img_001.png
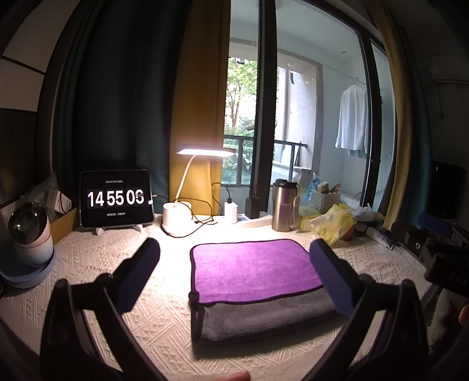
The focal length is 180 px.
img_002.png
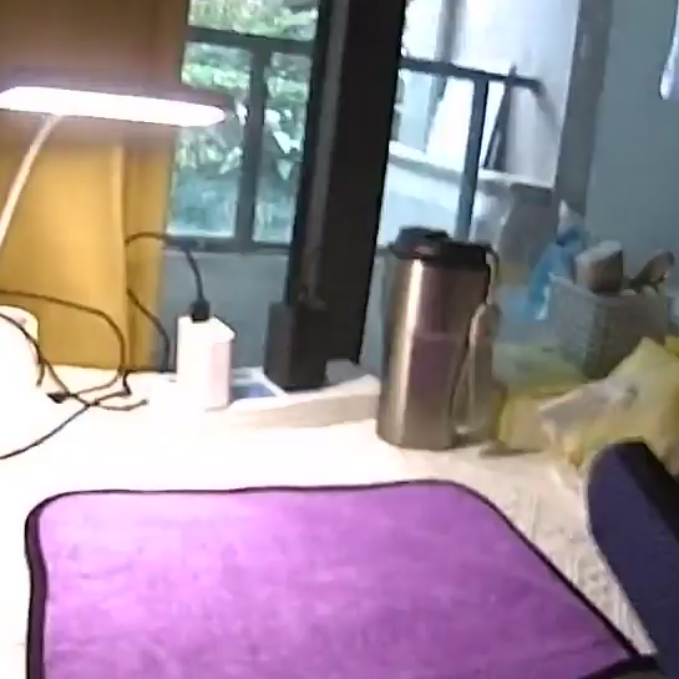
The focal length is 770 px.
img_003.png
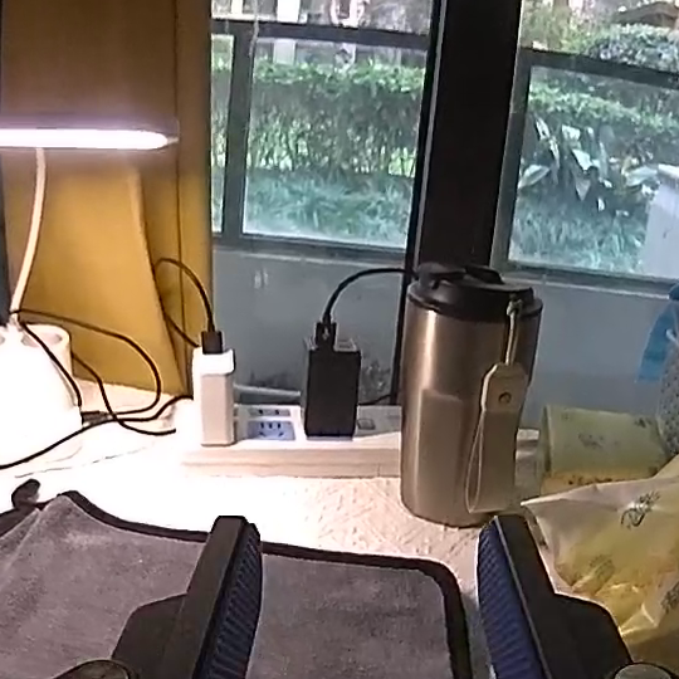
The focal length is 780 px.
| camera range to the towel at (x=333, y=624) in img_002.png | 346 mm |
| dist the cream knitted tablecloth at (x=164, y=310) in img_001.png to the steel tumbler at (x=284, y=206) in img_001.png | 440 mm |
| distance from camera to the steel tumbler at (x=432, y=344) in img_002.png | 548 mm |
